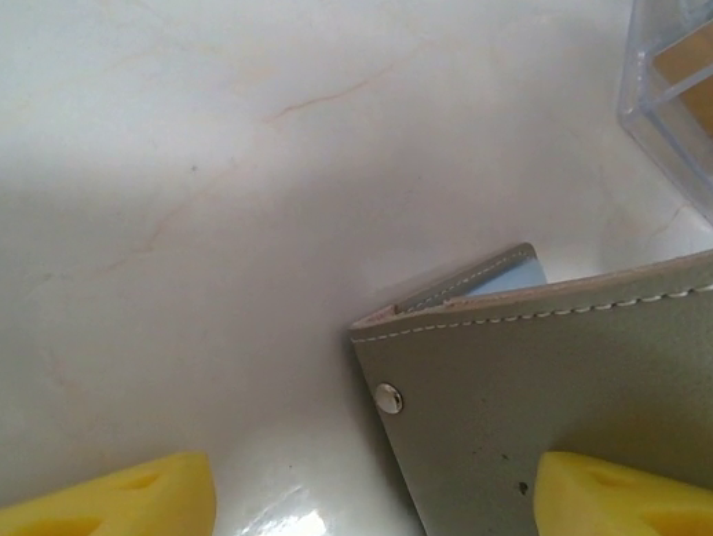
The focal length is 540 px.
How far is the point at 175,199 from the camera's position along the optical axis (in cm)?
9.8

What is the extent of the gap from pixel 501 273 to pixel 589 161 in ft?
0.223

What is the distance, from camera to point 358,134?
0.410 feet

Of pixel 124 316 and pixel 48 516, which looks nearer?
pixel 48 516

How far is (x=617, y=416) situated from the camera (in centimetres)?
7.7

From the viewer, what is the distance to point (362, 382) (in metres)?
0.121

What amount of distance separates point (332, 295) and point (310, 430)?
2.9 cm

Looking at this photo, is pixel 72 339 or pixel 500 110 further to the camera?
pixel 500 110

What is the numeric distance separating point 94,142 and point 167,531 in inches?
2.44

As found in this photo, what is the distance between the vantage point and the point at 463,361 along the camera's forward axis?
3.65 inches

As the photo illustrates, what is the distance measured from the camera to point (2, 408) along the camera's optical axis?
0.261ft

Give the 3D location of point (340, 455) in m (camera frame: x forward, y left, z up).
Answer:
(0.115, 0.003, -0.040)

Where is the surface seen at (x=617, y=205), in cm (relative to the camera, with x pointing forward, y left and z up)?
(19.7, -9.6, 2.3)

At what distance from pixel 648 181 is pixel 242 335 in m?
0.185

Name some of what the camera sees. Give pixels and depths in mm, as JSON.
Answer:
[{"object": "table", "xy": [130, 155], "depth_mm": 94}, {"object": "card holder", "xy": [611, 375], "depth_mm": 75}]

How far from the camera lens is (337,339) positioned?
117mm

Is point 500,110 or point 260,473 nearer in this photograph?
point 260,473

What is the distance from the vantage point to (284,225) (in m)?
0.111
